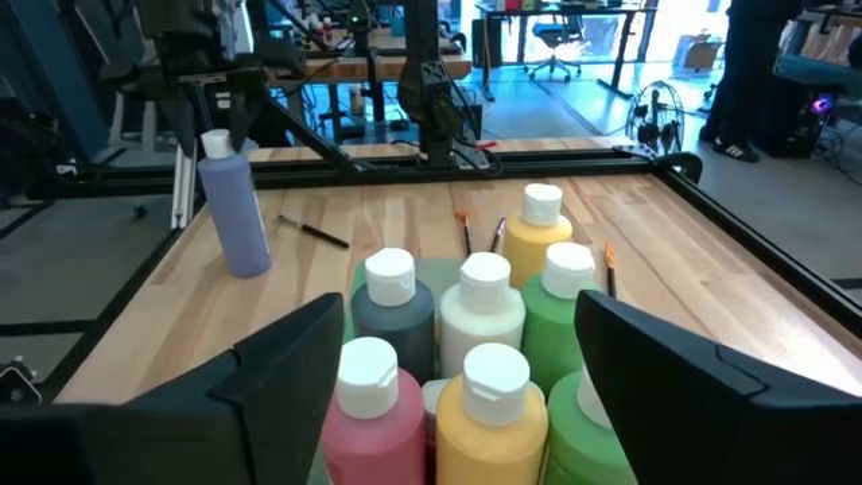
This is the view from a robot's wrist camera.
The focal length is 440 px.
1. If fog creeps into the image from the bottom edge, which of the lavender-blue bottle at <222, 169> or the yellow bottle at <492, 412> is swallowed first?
The yellow bottle.
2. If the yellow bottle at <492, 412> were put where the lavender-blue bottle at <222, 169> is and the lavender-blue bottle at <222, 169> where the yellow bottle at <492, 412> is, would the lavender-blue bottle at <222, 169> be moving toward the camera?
Yes.
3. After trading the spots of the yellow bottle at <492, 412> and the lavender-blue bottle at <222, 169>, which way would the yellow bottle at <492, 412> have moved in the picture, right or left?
Left.
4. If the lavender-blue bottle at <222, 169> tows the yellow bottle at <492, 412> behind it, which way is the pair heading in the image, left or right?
Left.
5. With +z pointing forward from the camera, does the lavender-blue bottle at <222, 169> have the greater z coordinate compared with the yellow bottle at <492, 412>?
Yes.
